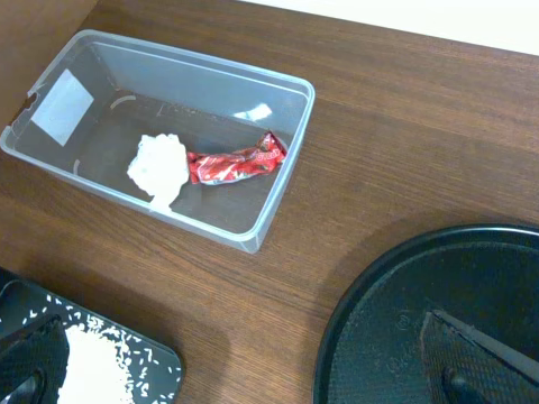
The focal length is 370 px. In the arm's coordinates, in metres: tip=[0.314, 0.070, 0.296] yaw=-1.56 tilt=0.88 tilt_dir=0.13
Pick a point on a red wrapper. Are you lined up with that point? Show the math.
Red wrapper: pixel (229, 167)
Where the gripper would land if it went straight down: (285, 355)
Gap right in the picture ≈ -0.058 m
Gap up in the picture ≈ 0.204 m
Picture right, in the arm's axes = (cos(yaw), sin(yaw)) = (cos(-1.56), sin(-1.56)) = (0.011, -1.000)
Picture up, in the arm's axes = (-sin(yaw), cos(yaw)) = (1.000, 0.011)
Move = gap right × picture right + gap up × picture up = -0.058 × (0.011, -1.000) + 0.204 × (1.000, 0.011) = (0.203, 0.060) m
Target = tip + move = (0.314, 0.070) + (0.203, 0.060) = (0.517, 0.130) m
Distance to move = √(0.203² + 0.060²) = 0.212 m
Lined up (within 0.02 m)? 0.212 ≥ 0.02, so no
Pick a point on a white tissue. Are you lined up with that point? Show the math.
White tissue: pixel (157, 172)
Where the gripper would land if it went straight down: (285, 355)
Gap right in the picture ≈ -0.147 m
Gap up in the picture ≈ 0.205 m
Picture right, in the arm's axes = (cos(yaw), sin(yaw)) = (cos(-1.56), sin(-1.56)) = (0.011, -1.000)
Picture up, in the arm's axes = (-sin(yaw), cos(yaw)) = (1.000, 0.011)
Move = gap right × picture right + gap up × picture up = -0.147 × (0.011, -1.000) + 0.205 × (1.000, 0.011) = (0.203, 0.149) m
Target = tip + move = (0.314, 0.070) + (0.203, 0.149) = (0.517, 0.219) m
Distance to move = √(0.203² + 0.149²) = 0.252 m
Lined up (within 0.02 m)? 0.252 ≥ 0.02, so no
